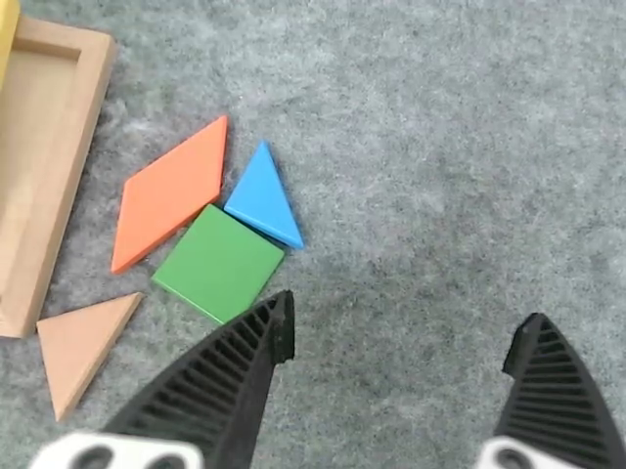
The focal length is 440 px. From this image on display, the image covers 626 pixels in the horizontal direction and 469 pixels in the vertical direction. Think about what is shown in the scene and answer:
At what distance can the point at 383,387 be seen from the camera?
0.172 metres

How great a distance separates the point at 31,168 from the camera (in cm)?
17.1

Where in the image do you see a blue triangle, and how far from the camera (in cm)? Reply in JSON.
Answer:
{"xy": [262, 198], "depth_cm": 17.5}

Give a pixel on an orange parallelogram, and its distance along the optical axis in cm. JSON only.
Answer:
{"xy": [168, 205], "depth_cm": 16.9}

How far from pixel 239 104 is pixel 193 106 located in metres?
0.019

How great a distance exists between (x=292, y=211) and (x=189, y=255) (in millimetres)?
45

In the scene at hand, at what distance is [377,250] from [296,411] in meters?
0.071

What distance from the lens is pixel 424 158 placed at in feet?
0.647

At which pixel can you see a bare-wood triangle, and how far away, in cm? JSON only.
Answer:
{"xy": [81, 342], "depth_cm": 15.4}

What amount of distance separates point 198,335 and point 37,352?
0.184 feet

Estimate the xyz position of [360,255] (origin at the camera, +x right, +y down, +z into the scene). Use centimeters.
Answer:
(1.6, 0.9, 18.3)

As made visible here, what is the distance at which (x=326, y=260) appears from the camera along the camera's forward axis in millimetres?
181

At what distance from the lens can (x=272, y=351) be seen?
113 mm

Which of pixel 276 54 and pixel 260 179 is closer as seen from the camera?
pixel 260 179

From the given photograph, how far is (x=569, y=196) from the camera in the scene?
20.3cm

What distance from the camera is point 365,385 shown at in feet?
0.561

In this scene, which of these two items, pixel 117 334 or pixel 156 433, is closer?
pixel 156 433

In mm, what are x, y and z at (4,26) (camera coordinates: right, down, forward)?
(-118, -77, 162)

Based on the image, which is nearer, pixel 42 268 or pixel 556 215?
pixel 42 268

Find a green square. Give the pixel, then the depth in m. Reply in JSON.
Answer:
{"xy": [220, 265], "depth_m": 0.166}

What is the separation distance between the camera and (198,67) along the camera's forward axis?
193 millimetres
